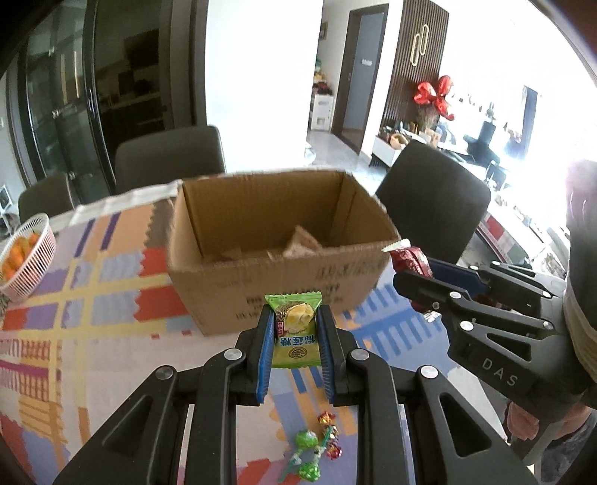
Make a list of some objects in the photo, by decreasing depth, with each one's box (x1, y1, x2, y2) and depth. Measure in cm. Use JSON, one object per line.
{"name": "white drawer cabinet", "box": [310, 94, 334, 131], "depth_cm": 291.1}
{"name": "red balloon", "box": [414, 82, 436, 105], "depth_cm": 168.9}
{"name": "red balloon", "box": [434, 97, 454, 121], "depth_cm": 166.5}
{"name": "red balloon", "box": [438, 75, 453, 97], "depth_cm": 160.8}
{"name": "dark gray chair", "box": [376, 141, 491, 263], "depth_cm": 63.5}
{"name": "dark gray chair", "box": [115, 126, 225, 193], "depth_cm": 57.9}
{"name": "cardboard box", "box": [167, 170, 399, 335], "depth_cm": 34.2}
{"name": "red gold wrapped candy", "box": [318, 411, 336, 426], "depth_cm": 21.5}
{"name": "green wrapped candy", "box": [295, 430, 319, 450], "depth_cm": 18.7}

